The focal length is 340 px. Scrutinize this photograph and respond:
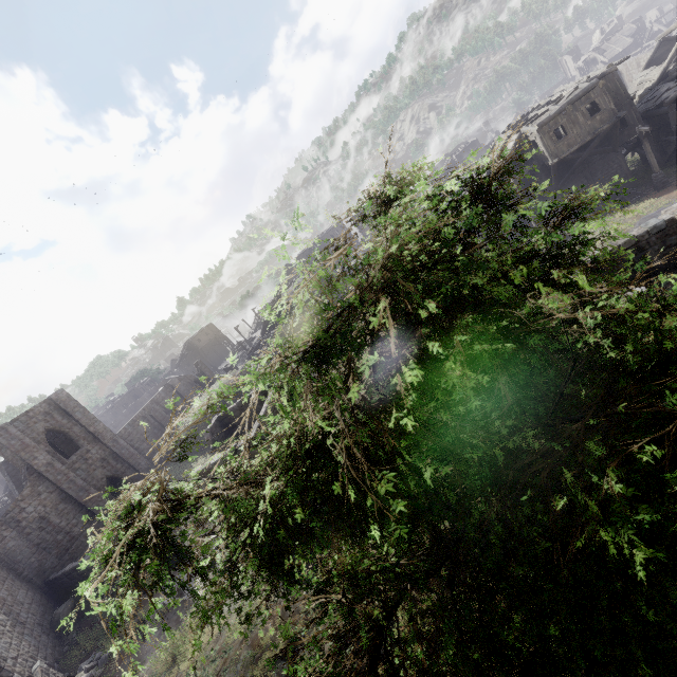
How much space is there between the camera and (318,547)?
2643 millimetres

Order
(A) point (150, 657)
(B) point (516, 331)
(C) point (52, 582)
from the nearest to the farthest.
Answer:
(B) point (516, 331)
(A) point (150, 657)
(C) point (52, 582)

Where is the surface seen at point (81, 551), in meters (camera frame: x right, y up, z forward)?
(-18.40, -15.29, 24.28)

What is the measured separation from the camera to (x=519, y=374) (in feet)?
11.8

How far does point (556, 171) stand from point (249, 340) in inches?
2275

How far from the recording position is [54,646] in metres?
17.7

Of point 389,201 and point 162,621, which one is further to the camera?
point 162,621

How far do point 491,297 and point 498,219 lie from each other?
87cm

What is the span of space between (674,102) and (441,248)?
1598 inches

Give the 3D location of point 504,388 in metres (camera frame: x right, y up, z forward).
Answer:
(1.49, -0.45, 3.06)

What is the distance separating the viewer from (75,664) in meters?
16.6

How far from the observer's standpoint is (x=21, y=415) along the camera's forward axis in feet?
85.3

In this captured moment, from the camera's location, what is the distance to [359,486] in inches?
99.3

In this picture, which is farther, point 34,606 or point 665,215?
point 34,606

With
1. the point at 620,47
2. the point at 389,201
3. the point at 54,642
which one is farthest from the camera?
the point at 620,47

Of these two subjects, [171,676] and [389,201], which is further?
[171,676]

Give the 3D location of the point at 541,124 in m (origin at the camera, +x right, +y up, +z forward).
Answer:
(15.14, 16.01, 25.30)

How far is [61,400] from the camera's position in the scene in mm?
28531

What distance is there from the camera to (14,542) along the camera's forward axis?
21.8 metres

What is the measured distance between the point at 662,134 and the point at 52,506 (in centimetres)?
5800

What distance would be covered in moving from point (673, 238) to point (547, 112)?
56.3 feet

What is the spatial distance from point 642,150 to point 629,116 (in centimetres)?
363

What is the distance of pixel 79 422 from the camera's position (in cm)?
2873
